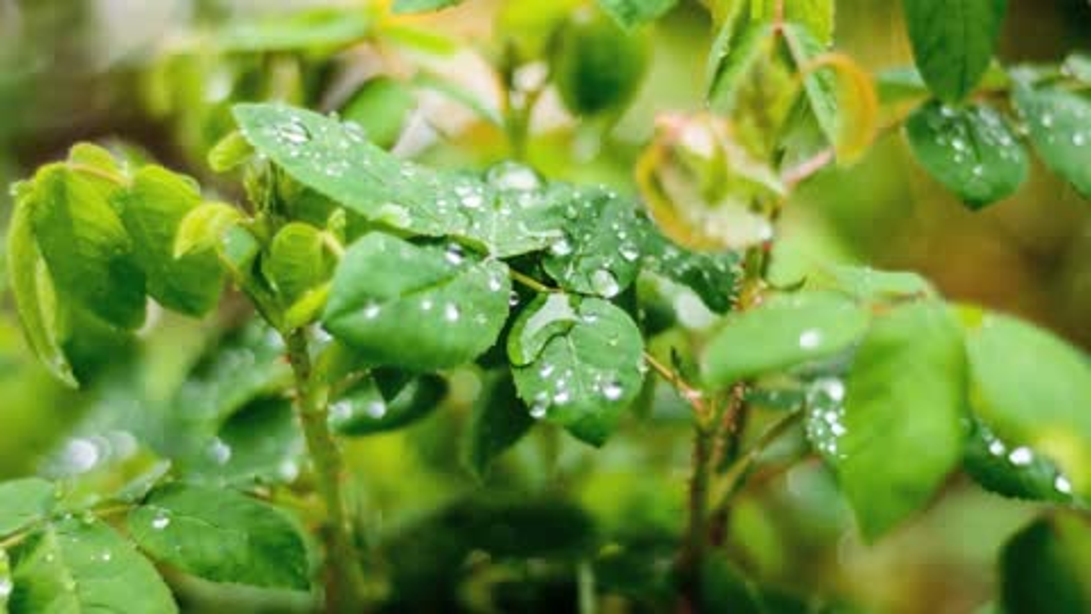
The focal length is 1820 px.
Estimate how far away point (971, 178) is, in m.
0.33
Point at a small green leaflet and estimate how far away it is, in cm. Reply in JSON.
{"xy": [405, 183], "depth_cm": 29.8}
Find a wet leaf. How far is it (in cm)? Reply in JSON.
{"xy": [417, 303], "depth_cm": 27.4}
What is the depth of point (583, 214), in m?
0.32
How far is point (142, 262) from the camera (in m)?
0.32
